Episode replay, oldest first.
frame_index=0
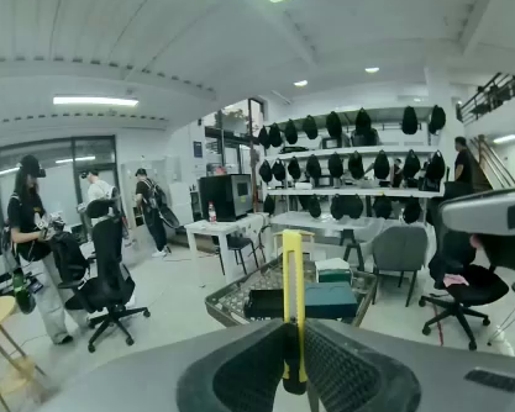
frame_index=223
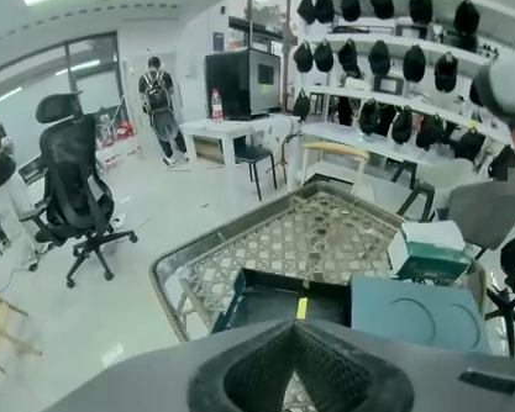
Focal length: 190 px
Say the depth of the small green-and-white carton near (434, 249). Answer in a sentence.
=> Measured from the camera, the small green-and-white carton near (434, 249) is 0.8 ft away.
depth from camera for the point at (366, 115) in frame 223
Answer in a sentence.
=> In camera coordinates, the point at (366, 115) in frame 223 has a depth of 3.9 ft.
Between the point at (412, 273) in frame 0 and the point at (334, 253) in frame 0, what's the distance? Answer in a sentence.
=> Taking depth into account, the point at (412, 273) in frame 0 and the point at (334, 253) in frame 0 are 3.8 ft apart.
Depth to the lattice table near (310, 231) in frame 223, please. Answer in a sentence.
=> Measured from the camera, the lattice table near (310, 231) in frame 223 is 1.5 ft away.
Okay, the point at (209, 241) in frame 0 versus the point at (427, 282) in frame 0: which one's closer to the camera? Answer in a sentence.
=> Depth-wise, of the point at (209, 241) in frame 0 and the point at (427, 282) in frame 0, the nearer is the point at (427, 282) in frame 0.
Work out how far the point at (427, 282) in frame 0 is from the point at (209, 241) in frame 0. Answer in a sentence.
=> The point at (427, 282) in frame 0 and the point at (209, 241) in frame 0 sit about 11.6 ft from each other.
